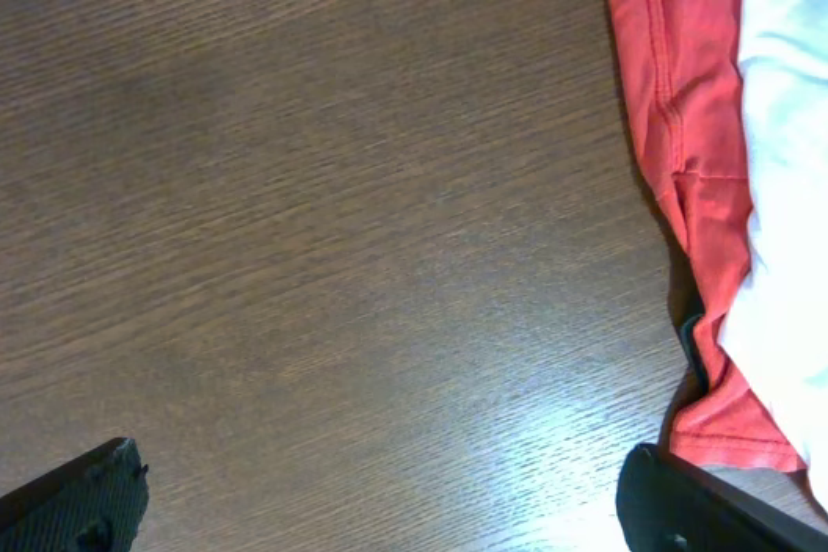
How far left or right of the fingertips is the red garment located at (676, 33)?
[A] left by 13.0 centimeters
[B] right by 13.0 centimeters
B
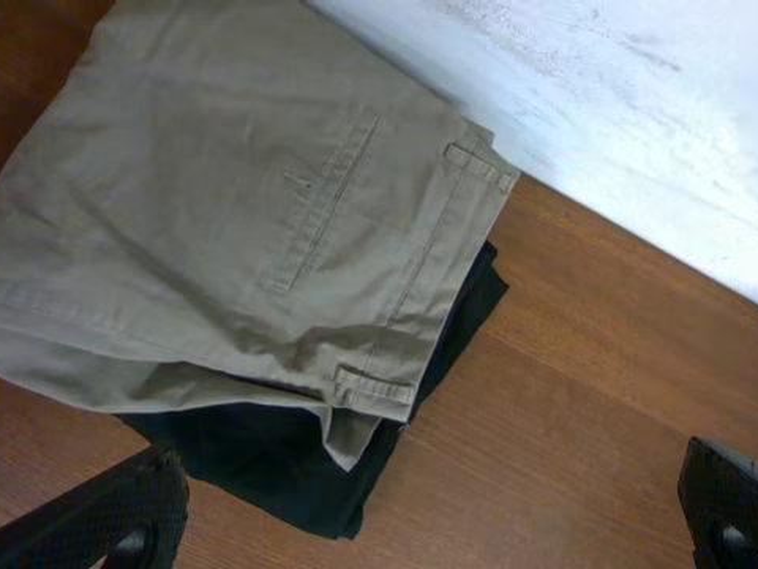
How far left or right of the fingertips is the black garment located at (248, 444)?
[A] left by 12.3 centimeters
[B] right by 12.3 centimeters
A
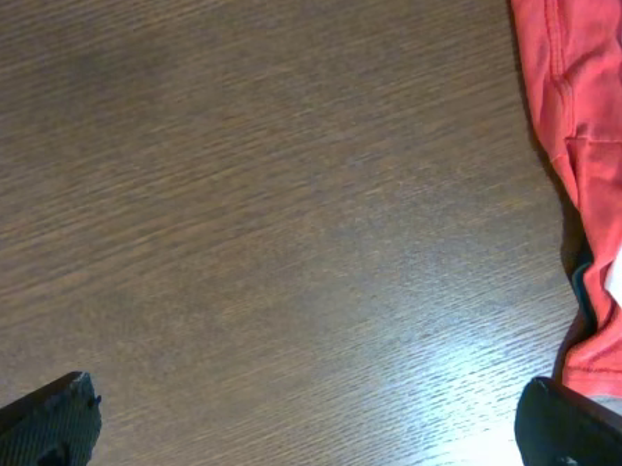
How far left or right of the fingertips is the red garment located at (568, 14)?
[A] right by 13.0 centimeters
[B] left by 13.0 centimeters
A
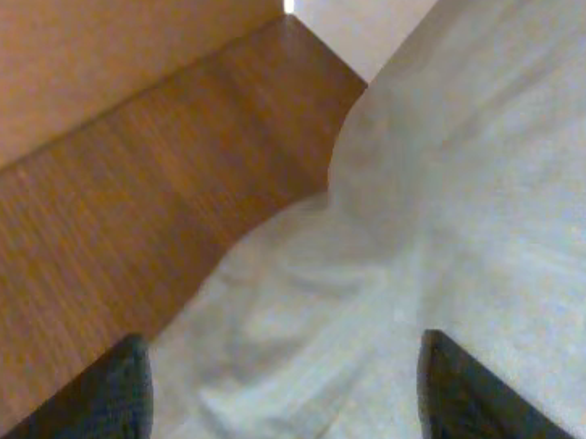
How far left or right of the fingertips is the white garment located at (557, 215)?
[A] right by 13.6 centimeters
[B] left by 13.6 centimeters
A
